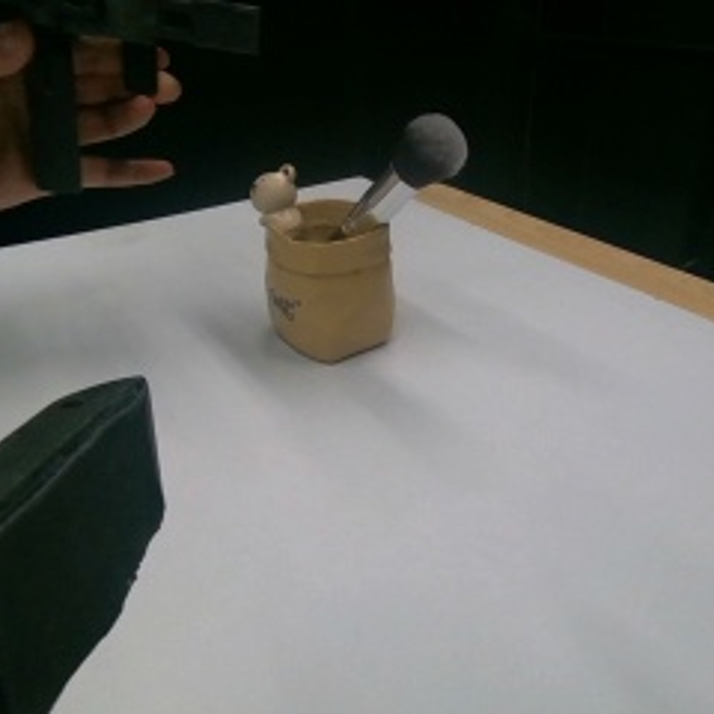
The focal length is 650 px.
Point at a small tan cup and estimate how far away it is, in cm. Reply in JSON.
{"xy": [328, 275], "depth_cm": 35.9}
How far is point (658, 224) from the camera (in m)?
1.56
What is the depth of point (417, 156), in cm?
34.4
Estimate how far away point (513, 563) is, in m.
0.26
